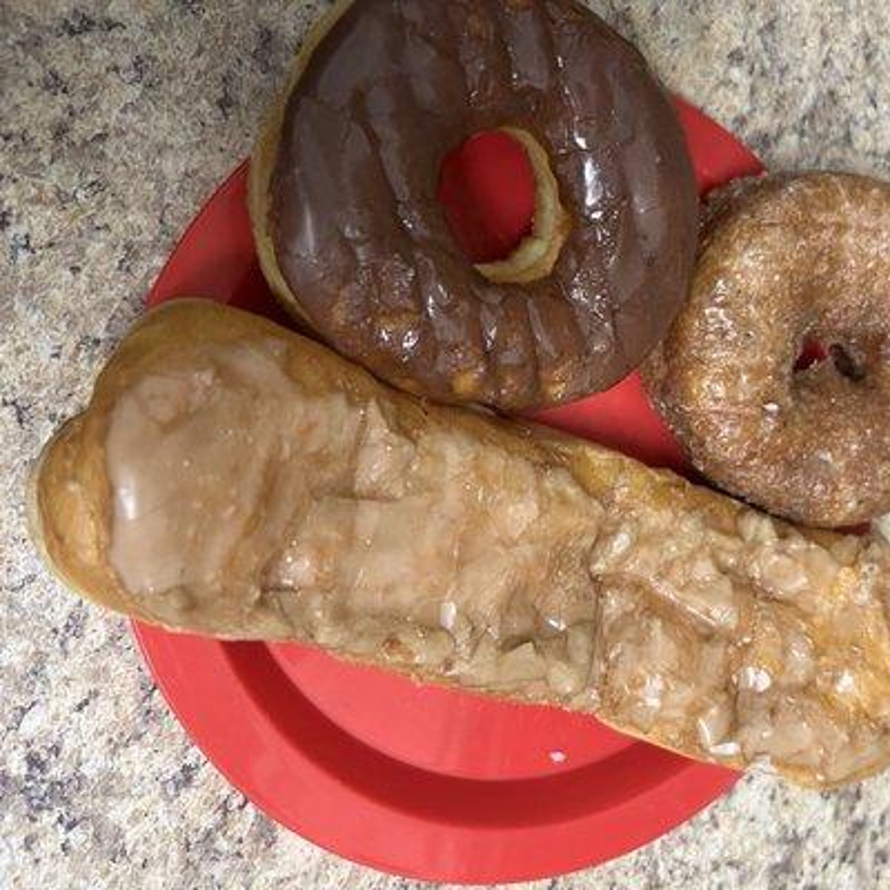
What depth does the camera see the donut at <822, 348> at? 520 mm, roughly.
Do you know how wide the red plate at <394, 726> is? 165 mm wide.
